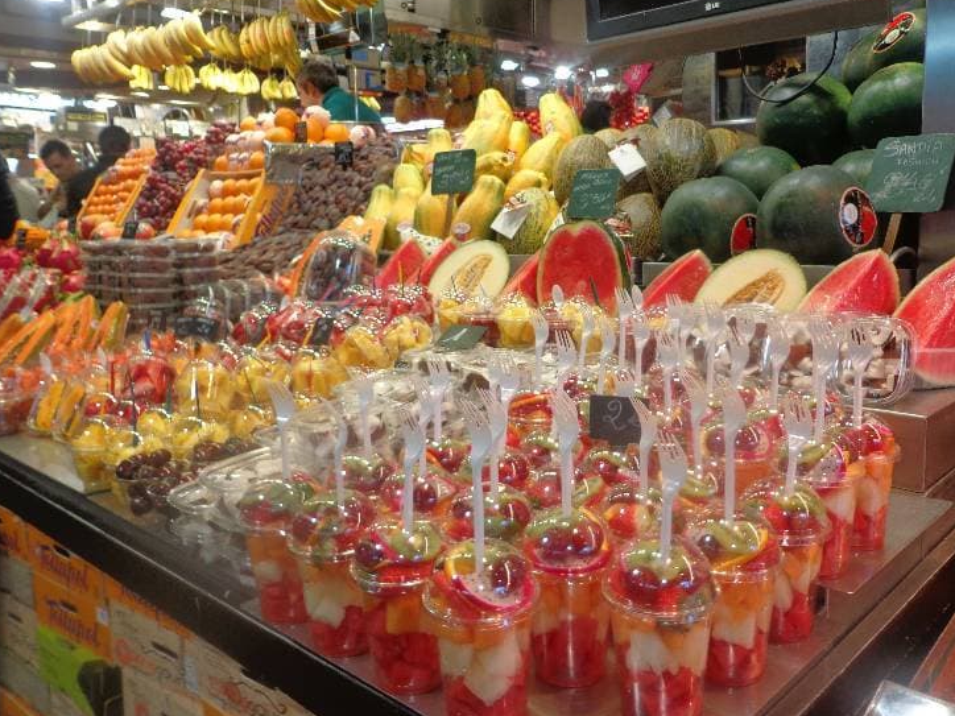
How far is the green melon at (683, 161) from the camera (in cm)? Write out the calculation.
Endpoints: (647, 127), (668, 196)
Physical size: about 22.6 cm
Apparent size = sqrt((668 - 647)^2 + (196 - 127)^2) = 72 px
Focal length: about 790 px
Distance from the camera = focal length * physical size / apparent size = 790 * 22.6 / 72 = 248.0 cm
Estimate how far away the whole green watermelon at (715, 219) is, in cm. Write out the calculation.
Endpoints: (661, 211), (756, 211)
Physical size: about 27.0 cm
Apparent size = 756 - 661 = 95 px
Distance from the camera = focal length * physical size / apparent size = 790 * 27.0 / 95 = 224.5 cm
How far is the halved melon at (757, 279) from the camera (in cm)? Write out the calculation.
Endpoints: (703, 282), (807, 290)
Physical size: about 25.8 cm
Apparent size = sqrt((807 - 703)^2 + (290 - 282)^2) = 104 px
Distance from the camera = focal length * physical size / apparent size = 790 * 25.8 / 104 = 196.0 cm
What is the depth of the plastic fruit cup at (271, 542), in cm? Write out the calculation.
Endpoints: (273, 477), (275, 623)
Physical size: about 20.3 cm
Apparent size = sqrt((275 - 273)^2 + (623 - 477)^2) = 146 px
Distance from the camera = focal length * physical size / apparent size = 790 * 20.3 / 146 = 109.8 cm
